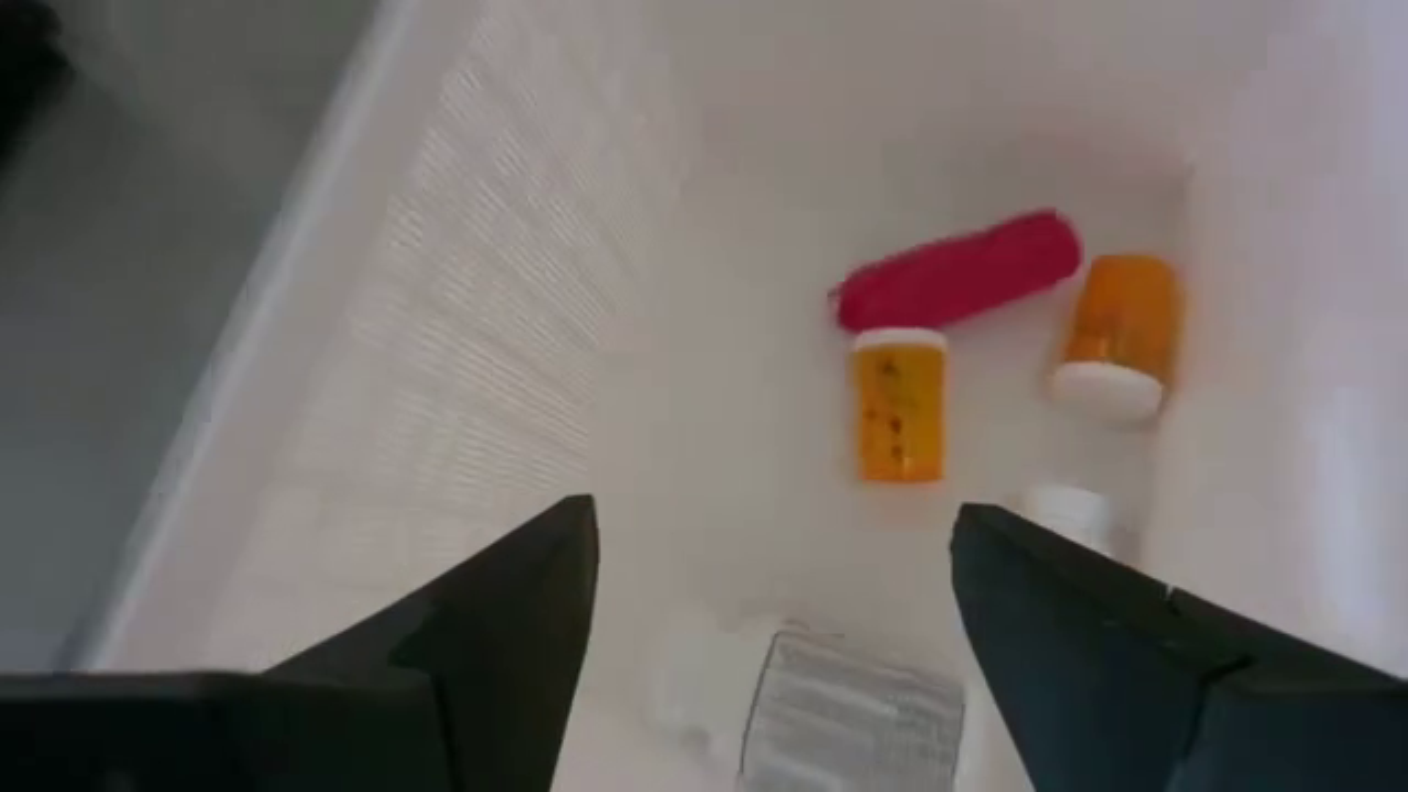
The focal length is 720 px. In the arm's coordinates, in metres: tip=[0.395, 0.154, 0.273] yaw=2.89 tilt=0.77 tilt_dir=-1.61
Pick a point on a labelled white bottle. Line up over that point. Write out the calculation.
Labelled white bottle: pixel (826, 694)
Where the gripper would land: (839, 650)
Error right in the picture ≈ -0.006 m
Error up in the picture ≈ -0.019 m
Picture right, in the arm's axes = (cos(yaw), sin(yaw)) = (cos(2.89), sin(2.89)) = (-0.969, 0.249)
Picture up, in the arm's axes = (-sin(yaw), cos(yaw)) = (-0.249, -0.969)
Move = error right · picture right + error up · picture up = -0.006 · (-0.969, 0.249) + (-0.019) · (-0.249, -0.969) = (0.011, 0.017) m
Target = tip + move = (0.395, 0.154) + (0.011, 0.017) = (0.406, 0.171) m
Length of the move = √(0.011² + 0.017²) = 0.02025 m
Lined up to begin with (within 0.02 m)? 0.02025 ≥ 0.02, so no
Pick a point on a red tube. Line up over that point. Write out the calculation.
Red tube: pixel (955, 269)
Where the gripper would land: (839, 650)
Error right in the picture ≈ 0.071 m
Error up in the picture ≈ 0.174 m
Picture right, in the arm's axes = (cos(yaw), sin(yaw)) = (cos(2.89), sin(2.89)) = (-0.969, 0.249)
Picture up, in the arm's axes = (-sin(yaw), cos(yaw)) = (-0.249, -0.969)
Move = error right · picture right + error up · picture up = 0.071 · (-0.969, 0.249) + 0.174 · (-0.249, -0.969) = (-0.112, -0.151) m
Target = tip + move = (0.395, 0.154) + (-0.112, -0.151) = (0.283, 0.003) m
Length of the move = √((-0.112)² + (-0.151)²) = 0.188 m
Lined up to begin with (within 0.02 m)? 0.188 ≥ 0.02, so no
